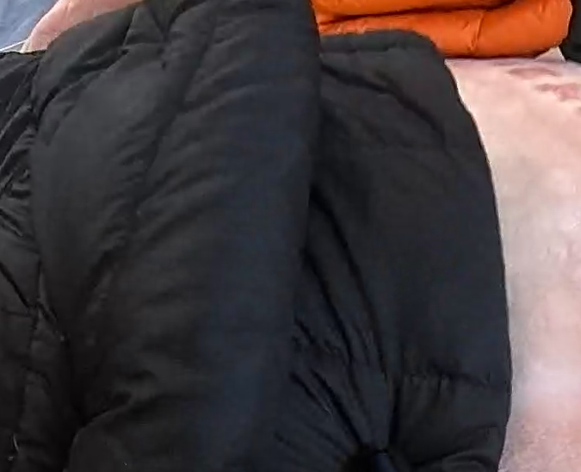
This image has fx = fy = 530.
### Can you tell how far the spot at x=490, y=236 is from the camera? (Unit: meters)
0.128

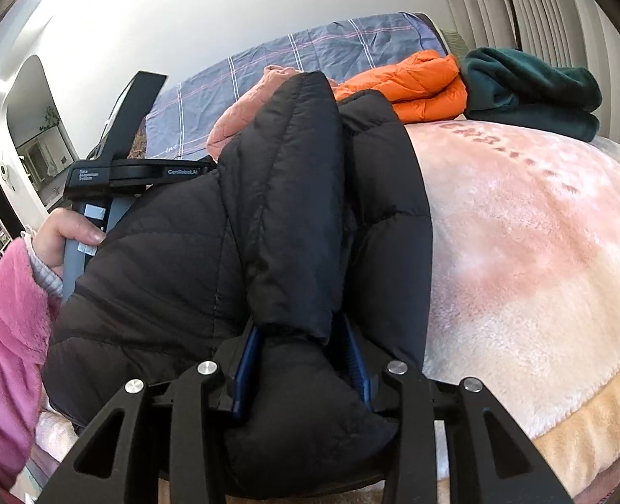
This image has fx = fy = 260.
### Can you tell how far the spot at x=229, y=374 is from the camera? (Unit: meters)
0.074

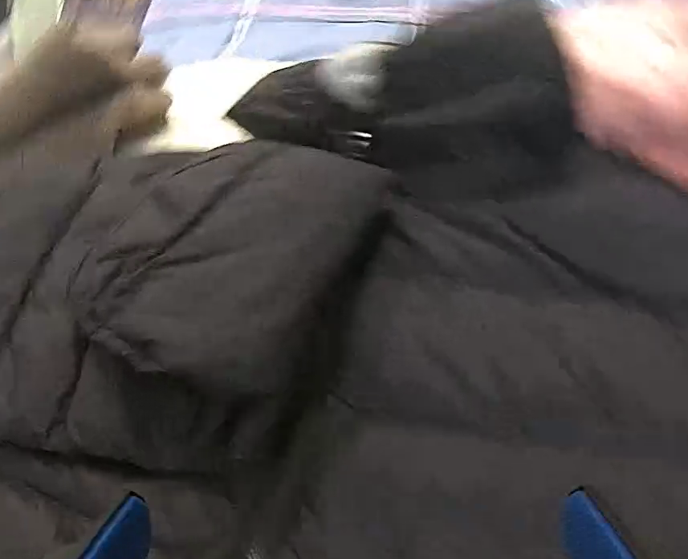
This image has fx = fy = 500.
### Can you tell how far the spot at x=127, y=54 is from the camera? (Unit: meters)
0.426

